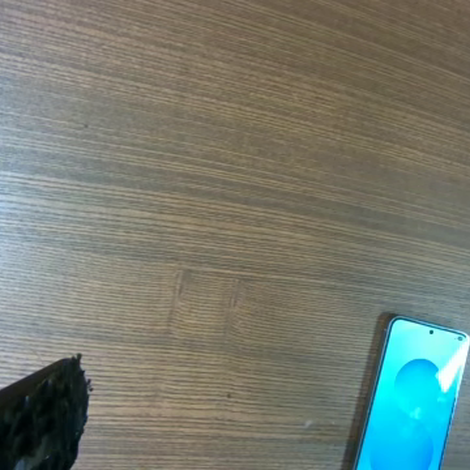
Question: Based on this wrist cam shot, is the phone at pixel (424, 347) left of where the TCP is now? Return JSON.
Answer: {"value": false}

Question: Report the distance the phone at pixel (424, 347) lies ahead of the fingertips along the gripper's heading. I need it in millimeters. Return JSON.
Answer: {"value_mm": 174}

